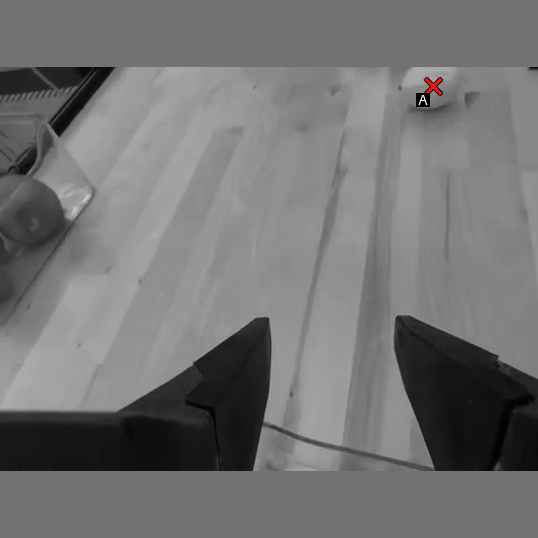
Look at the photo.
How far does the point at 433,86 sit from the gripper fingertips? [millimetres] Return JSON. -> {"estimate_mm": 403}
